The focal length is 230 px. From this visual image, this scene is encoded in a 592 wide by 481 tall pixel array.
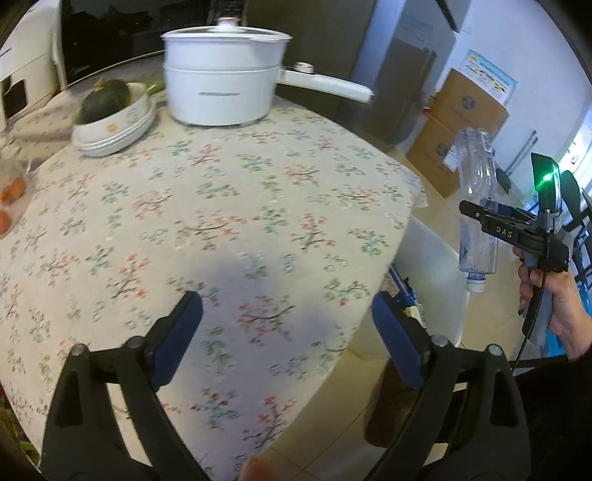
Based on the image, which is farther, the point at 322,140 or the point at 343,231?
the point at 322,140

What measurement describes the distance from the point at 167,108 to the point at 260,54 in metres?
0.246

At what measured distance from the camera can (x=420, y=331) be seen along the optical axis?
7.4 cm

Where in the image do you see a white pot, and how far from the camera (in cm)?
(222, 80), 28.3 cm

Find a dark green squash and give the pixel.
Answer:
(105, 100)

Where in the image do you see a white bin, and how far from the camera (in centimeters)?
[438,259], 40.8 centimeters

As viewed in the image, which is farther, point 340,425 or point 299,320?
point 340,425

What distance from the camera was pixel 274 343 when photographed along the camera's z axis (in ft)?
0.626

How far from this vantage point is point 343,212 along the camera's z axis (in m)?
0.301

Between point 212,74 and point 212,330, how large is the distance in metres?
0.343

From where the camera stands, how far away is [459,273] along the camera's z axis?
378 mm

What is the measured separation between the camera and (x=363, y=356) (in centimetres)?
46.1

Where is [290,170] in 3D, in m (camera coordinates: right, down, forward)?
(0.006, -0.094, 0.333)

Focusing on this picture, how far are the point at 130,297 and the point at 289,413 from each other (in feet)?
0.616

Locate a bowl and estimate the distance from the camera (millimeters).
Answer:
(115, 127), 249 millimeters

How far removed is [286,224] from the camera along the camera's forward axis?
27.2 cm

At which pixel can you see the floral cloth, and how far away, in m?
(207, 207), 0.264 m

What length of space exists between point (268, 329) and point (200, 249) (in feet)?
0.361

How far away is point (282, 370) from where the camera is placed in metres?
0.177

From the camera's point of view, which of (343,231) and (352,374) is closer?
(343,231)

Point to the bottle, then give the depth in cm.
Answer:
(477, 246), 23.7 cm

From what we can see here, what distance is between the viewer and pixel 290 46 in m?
0.527

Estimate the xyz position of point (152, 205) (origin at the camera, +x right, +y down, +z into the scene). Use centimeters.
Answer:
(-16.9, -3.5, 25.0)
